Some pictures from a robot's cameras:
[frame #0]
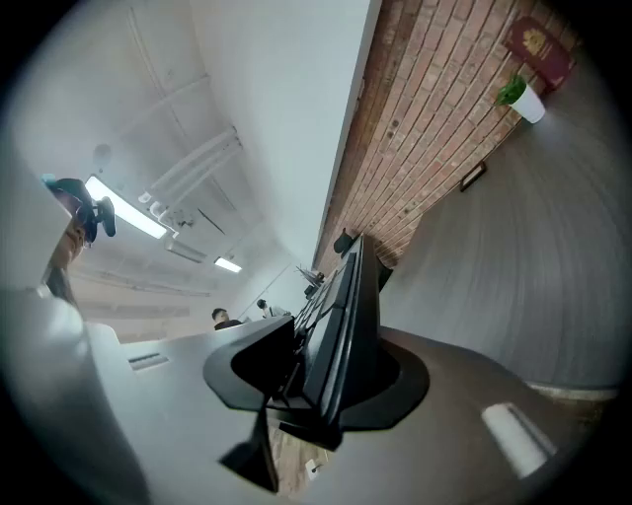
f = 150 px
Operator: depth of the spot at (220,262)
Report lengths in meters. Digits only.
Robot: 2.964
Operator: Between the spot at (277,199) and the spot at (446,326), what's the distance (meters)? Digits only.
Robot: 2.144
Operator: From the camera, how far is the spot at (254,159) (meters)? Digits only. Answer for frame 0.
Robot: 1.538
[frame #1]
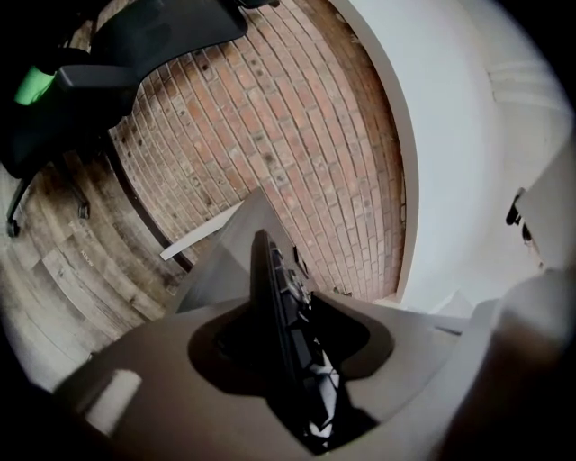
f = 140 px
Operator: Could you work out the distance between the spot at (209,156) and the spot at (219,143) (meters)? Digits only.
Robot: 0.069
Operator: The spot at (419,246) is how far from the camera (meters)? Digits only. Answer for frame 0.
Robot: 0.614
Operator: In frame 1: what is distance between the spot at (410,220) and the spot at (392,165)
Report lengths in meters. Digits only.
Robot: 0.314
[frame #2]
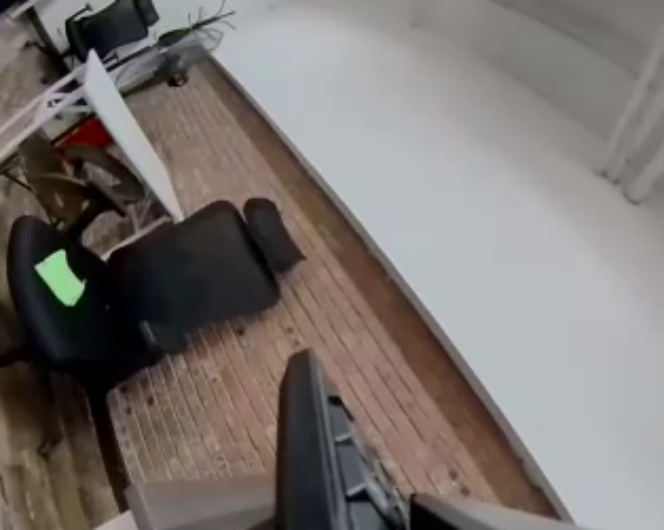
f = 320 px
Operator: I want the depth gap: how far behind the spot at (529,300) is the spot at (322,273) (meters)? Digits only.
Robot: 0.338
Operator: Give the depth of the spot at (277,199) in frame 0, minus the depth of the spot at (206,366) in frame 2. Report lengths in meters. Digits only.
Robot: 0.827
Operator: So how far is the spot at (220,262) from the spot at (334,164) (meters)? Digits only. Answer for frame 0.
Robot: 3.186
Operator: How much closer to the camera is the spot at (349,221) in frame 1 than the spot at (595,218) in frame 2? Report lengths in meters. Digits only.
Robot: 0.549
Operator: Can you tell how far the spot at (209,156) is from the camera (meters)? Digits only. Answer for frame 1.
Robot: 0.478
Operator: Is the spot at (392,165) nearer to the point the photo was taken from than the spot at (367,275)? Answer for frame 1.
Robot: Yes
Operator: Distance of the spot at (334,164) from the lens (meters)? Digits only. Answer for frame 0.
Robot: 0.902
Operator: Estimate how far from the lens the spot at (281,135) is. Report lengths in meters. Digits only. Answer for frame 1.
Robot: 0.467
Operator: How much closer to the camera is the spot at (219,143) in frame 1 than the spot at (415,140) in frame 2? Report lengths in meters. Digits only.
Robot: 1.126
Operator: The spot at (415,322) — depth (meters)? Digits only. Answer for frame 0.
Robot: 0.321
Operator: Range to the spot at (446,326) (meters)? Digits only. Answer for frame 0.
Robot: 0.220
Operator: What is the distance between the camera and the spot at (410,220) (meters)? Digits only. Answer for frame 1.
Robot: 0.594
